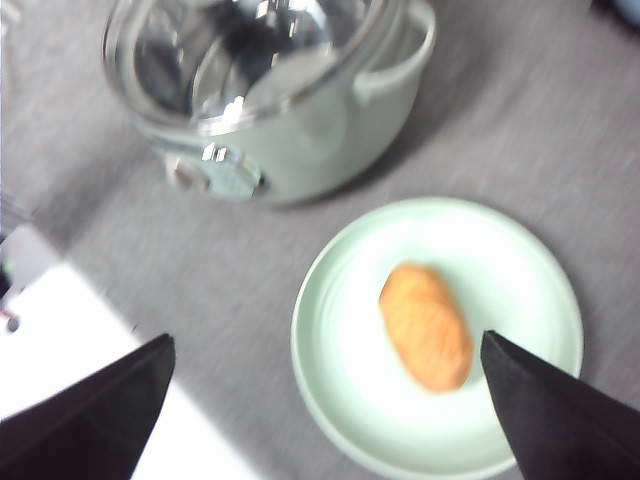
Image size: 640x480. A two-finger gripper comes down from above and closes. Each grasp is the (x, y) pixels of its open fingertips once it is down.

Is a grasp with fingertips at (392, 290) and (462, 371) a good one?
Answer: No

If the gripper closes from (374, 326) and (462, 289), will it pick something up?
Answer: Yes

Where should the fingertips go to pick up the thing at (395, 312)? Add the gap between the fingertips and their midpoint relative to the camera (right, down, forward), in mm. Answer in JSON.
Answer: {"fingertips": [[377, 347], [475, 308]], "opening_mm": 75, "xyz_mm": [70, 65, 327]}

